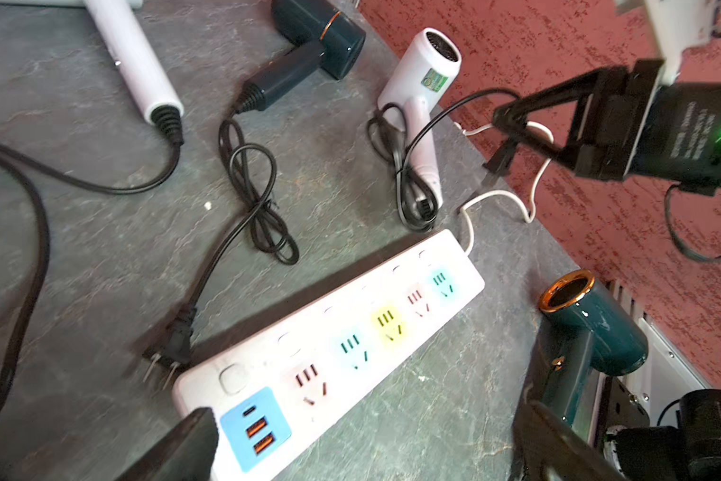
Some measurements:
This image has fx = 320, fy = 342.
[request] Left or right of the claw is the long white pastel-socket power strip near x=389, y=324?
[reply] right
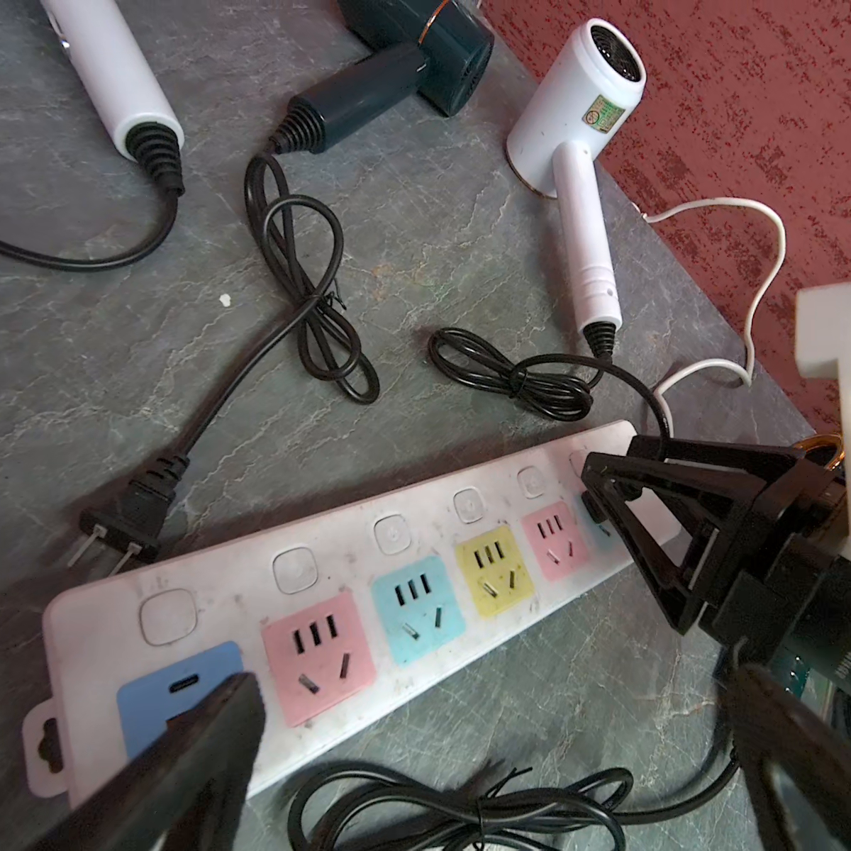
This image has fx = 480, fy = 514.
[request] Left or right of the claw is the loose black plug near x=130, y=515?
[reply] left
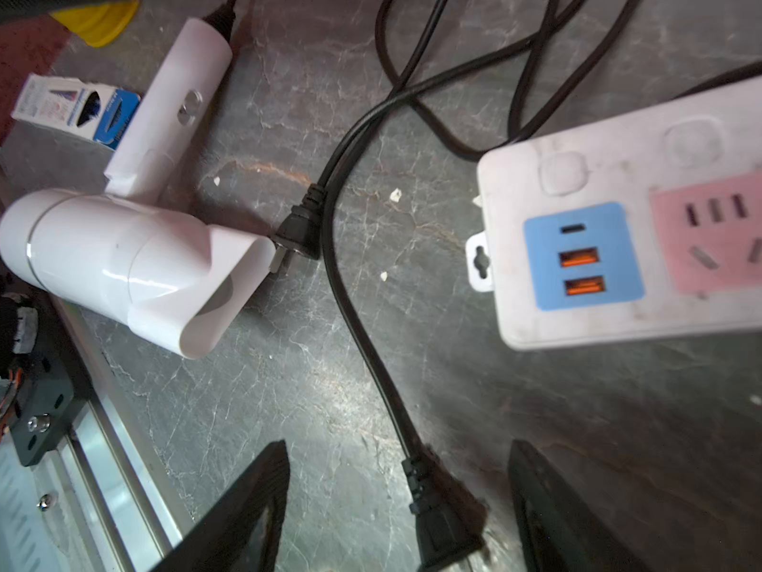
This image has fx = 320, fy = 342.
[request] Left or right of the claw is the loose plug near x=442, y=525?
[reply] right
